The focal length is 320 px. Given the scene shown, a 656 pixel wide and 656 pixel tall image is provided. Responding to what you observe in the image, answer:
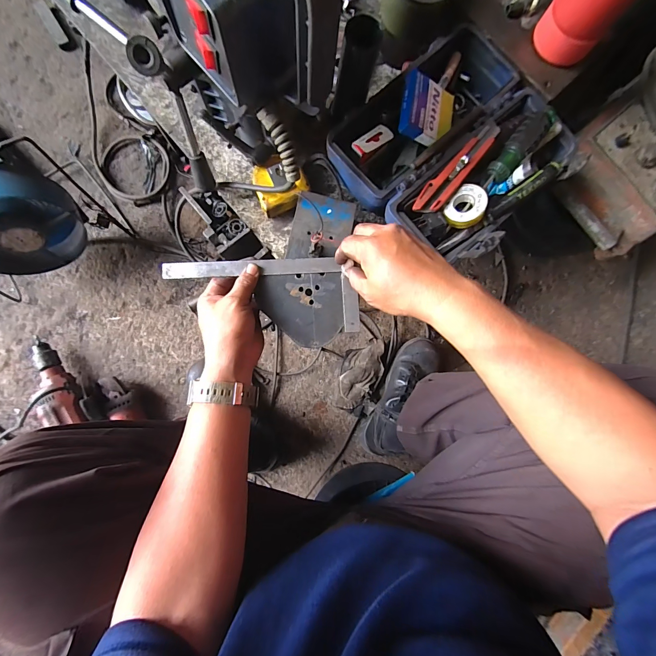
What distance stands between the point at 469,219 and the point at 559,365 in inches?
9.07

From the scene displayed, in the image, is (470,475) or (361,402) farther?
(361,402)

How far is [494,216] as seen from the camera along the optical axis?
0.42 meters

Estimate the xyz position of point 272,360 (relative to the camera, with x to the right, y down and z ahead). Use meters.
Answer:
(-0.133, 0.077, 0.761)

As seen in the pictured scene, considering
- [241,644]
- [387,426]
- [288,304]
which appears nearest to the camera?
[241,644]

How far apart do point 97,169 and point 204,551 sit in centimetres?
86.2

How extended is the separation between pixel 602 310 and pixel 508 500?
0.73 meters

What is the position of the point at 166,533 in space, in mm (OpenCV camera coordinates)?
(-140, 178, 277)

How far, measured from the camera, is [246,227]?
47.2cm

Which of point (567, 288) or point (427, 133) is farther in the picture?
point (567, 288)

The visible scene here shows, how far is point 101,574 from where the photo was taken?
0.26 metres

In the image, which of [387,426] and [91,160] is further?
[91,160]

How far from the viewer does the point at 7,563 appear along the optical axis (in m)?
0.24

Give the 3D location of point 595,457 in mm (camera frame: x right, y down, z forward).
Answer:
(200, 97, 239)

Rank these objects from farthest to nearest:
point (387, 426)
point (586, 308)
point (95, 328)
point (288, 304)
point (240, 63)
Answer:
point (586, 308) → point (95, 328) → point (387, 426) → point (288, 304) → point (240, 63)

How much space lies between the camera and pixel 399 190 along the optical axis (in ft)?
1.37

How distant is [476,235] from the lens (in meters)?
0.43

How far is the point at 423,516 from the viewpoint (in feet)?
1.36

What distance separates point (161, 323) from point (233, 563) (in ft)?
1.95

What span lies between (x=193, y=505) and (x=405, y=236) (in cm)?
31.5

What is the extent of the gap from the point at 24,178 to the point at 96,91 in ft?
1.14

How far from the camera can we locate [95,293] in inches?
29.35

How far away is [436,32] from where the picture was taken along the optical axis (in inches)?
17.71
